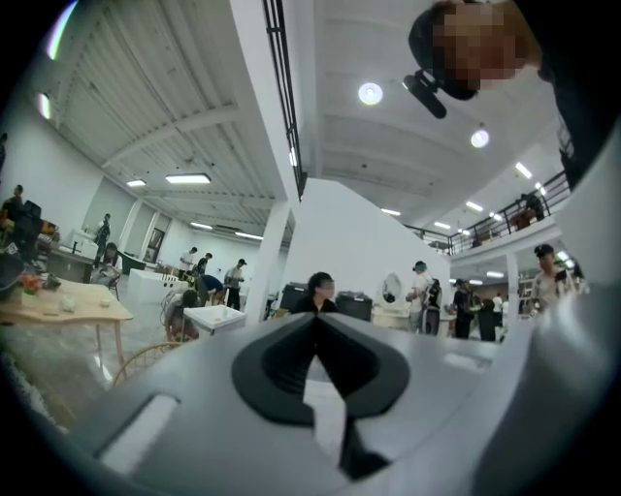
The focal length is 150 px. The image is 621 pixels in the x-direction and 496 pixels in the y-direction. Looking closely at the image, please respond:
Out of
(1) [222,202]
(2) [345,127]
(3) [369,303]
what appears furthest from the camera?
(2) [345,127]

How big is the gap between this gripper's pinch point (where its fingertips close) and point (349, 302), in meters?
2.172

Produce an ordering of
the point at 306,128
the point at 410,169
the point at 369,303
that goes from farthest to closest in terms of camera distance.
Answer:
the point at 410,169
the point at 306,128
the point at 369,303

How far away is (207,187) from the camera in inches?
107.16

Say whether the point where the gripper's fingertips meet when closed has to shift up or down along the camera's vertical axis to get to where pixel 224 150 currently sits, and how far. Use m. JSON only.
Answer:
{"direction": "up", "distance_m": 1.376}

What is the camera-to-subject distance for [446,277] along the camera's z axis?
9.338 ft

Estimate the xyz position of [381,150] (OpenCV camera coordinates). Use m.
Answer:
(2.665, -3.491, 4.768)

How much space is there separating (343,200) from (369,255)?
56.89 inches

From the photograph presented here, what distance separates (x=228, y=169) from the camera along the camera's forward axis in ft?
6.982

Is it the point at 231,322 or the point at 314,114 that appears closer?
the point at 231,322

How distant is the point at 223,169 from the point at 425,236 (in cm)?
703.8

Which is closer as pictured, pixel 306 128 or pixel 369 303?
pixel 369 303

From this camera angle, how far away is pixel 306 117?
3.241 m

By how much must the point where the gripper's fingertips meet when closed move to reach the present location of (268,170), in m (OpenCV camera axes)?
(-0.571, -0.970, 1.611)

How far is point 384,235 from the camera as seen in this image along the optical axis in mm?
3139

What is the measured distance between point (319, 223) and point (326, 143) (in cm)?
391.5

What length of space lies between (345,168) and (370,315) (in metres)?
6.042

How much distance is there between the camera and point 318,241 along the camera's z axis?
3074 millimetres

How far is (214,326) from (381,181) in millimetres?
7517

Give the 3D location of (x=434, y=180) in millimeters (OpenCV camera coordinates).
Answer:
(5426, -2710, 5108)

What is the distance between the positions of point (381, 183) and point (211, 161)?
6.692 m

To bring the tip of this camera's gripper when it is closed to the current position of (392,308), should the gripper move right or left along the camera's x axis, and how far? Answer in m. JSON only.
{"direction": "right", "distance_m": 1.633}

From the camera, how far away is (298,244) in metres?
3.056

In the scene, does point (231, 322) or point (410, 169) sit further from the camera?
point (410, 169)

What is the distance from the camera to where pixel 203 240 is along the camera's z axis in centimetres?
477.3

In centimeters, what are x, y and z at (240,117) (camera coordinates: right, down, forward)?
(-67.6, -116.3, 103.9)

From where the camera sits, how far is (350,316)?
77.16 inches
